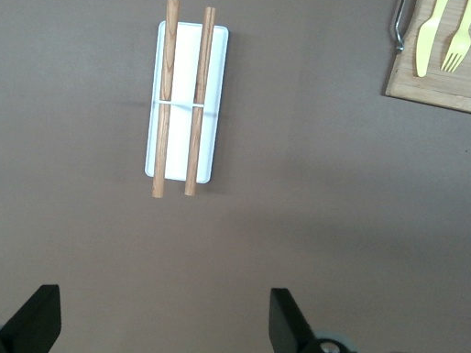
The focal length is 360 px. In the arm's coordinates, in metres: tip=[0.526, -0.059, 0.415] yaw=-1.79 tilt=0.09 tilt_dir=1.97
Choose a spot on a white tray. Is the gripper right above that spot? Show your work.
White tray: at (188, 31)
Going straight down, the gripper lands at: (200, 177)
Error right in the image ≈ -0.016 m
Error up in the image ≈ 0.217 m
Image right, in the arm's axes = (cos(yaw), sin(yaw)) = (cos(-1.79), sin(-1.79)) = (-0.217, -0.976)
Image up, in the arm's axes = (-sin(yaw), cos(yaw)) = (0.976, -0.217)
Move = error right × image right + error up × image up = -0.016 × (-0.217, -0.976) + 0.217 × (0.976, -0.217) = (0.215, -0.031) m
New position = tip + move = (0.526, -0.059) + (0.215, -0.031) = (0.741, -0.090) m
Length of the move = √(0.215² + (-0.031)²) = 0.217 m
Lined up (within 0.02 m)? 0.217 ≥ 0.02, so no
